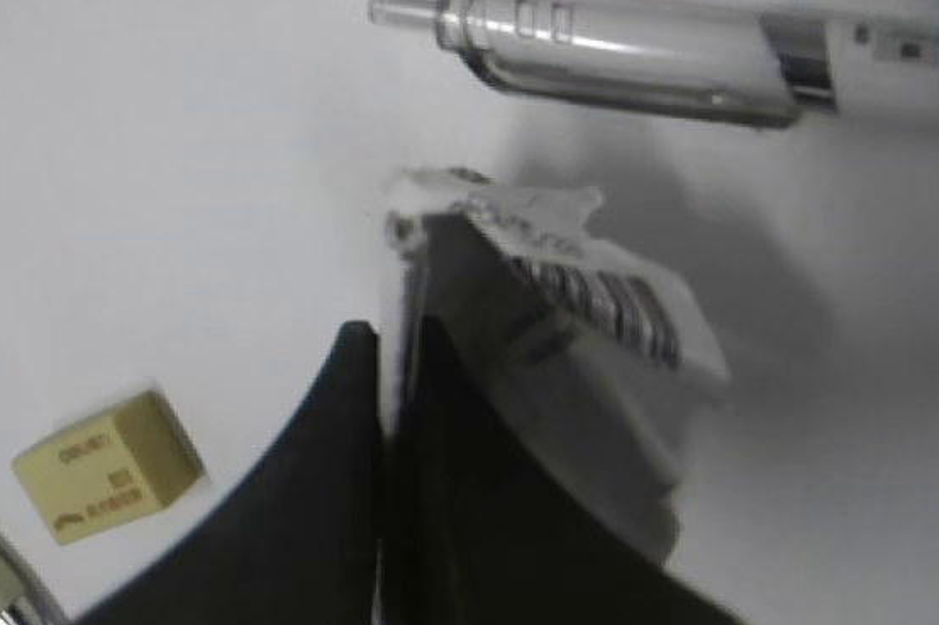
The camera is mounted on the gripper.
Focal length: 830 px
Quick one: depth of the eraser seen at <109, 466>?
~159 mm.
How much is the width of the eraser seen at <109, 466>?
~22 mm.
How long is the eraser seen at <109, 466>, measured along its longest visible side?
~34 mm.
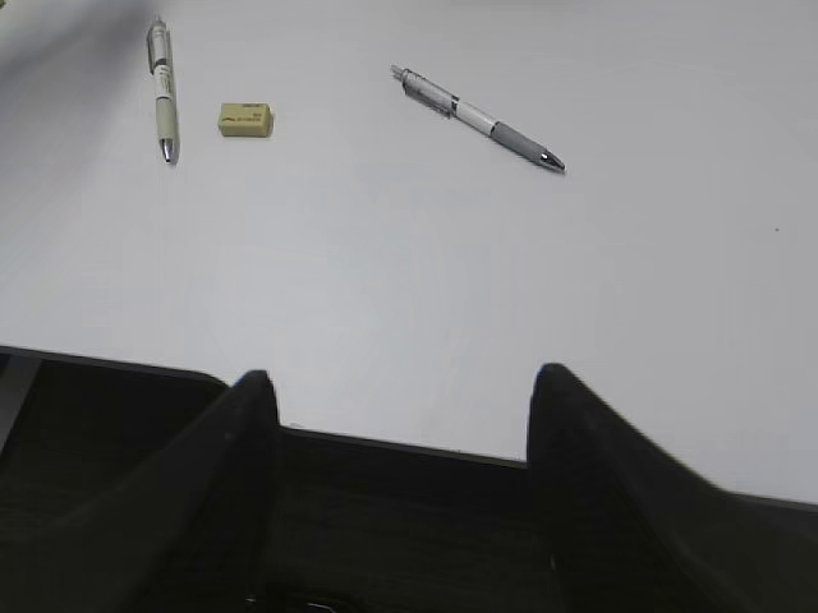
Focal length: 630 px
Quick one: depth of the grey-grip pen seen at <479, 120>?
~419 mm.
